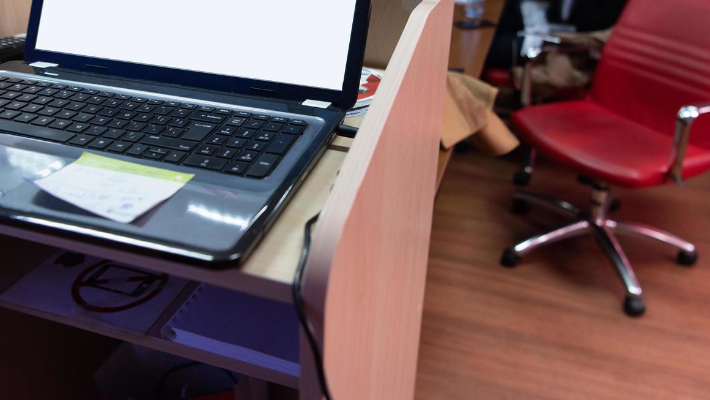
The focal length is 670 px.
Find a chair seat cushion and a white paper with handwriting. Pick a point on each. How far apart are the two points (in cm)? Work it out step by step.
Chair seat cushion: pixel (605, 143), depth ~ 148.4 cm
White paper with handwriting: pixel (113, 187), depth ~ 59.4 cm
Gap in the image plane ~ 77.5 cm
Depth gap = 148.4 - 59.4 = 89.0 cm
Distance = sqrt(gap in the image plane**2 + depth gap**2) = sqrt(77.5**2 + 89.0**2) = 118.0 cm
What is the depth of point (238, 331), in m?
0.739
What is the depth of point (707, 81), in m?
1.429
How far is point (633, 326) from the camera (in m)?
1.438
